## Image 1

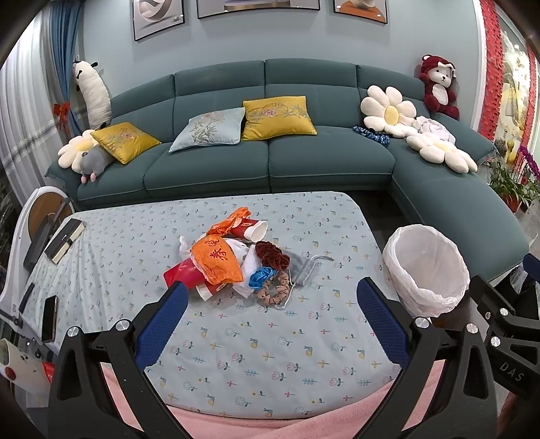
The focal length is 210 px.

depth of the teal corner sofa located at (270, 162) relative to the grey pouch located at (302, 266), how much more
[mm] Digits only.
564
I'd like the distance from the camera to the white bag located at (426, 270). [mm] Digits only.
501
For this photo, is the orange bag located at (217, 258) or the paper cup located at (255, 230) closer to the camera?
orange bag
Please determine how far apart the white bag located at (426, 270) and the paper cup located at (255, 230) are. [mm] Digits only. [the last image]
540
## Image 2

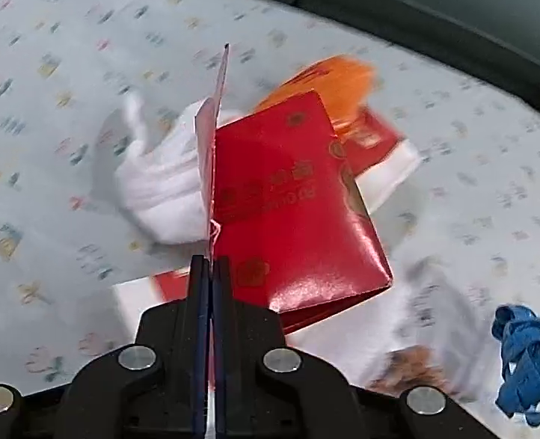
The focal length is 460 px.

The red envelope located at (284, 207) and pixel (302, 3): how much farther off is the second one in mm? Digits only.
682
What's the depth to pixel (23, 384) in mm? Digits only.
210
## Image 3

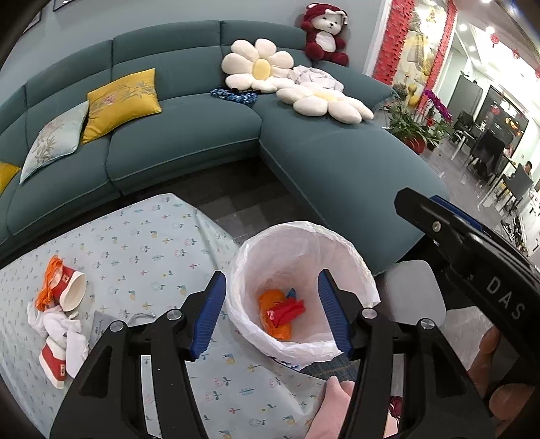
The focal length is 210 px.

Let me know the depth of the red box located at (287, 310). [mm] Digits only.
469
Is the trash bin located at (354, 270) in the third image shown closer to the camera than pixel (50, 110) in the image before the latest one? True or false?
false
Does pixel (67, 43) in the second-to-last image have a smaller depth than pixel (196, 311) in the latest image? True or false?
false
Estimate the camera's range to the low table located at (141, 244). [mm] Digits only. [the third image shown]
355
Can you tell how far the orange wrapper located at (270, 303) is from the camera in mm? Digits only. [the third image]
500
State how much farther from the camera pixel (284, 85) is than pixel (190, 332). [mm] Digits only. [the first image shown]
950
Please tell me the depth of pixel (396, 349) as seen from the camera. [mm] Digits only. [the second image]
296
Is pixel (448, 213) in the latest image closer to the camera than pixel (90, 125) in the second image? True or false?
true
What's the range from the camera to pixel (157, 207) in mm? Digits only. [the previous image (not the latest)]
268
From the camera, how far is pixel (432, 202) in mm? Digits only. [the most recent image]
90
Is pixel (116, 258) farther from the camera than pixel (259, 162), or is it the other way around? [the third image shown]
pixel (259, 162)
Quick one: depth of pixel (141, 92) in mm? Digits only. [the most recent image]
711
